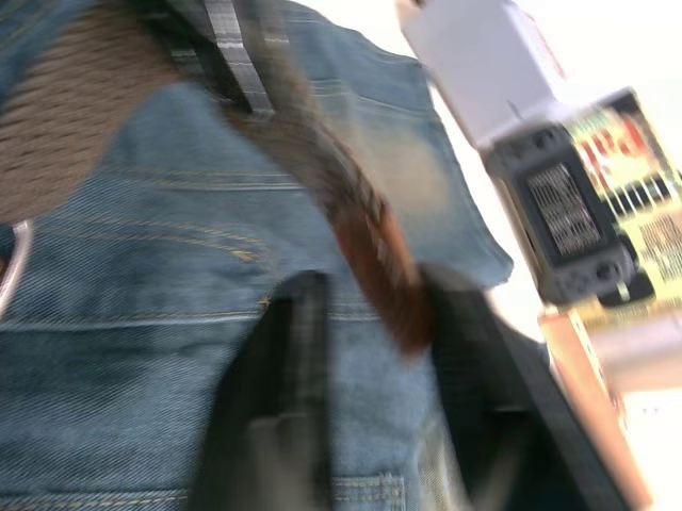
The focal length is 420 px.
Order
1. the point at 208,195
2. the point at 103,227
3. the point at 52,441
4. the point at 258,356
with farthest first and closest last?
the point at 208,195, the point at 103,227, the point at 52,441, the point at 258,356

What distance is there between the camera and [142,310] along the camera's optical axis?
0.166 metres

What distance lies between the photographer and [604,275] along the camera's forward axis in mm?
472

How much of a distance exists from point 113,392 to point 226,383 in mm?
108

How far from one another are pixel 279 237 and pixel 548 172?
1.340 feet

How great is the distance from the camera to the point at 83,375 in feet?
0.476

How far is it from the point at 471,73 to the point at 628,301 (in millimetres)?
329

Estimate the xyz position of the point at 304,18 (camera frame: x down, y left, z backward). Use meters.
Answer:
(-0.198, 0.030, -0.352)

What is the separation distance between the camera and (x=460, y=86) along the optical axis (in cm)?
50.5

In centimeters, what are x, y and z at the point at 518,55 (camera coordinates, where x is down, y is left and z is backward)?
(-22.0, -20.1, -46.3)

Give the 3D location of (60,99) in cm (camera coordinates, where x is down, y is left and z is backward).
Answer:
(-3.5, 6.5, -9.6)

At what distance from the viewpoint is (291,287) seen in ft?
0.288

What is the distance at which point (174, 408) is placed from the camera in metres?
0.160

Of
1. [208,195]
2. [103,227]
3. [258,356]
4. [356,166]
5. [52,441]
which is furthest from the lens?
[208,195]

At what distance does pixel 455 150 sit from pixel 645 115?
218 millimetres

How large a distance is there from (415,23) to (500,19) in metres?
0.099

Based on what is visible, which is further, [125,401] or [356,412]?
[356,412]

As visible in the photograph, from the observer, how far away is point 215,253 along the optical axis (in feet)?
0.652

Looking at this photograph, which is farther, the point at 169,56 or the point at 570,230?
the point at 570,230

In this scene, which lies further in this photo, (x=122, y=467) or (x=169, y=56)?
(x=122, y=467)

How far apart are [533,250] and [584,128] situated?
164mm

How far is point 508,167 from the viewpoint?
0.528m

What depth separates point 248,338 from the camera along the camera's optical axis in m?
0.074
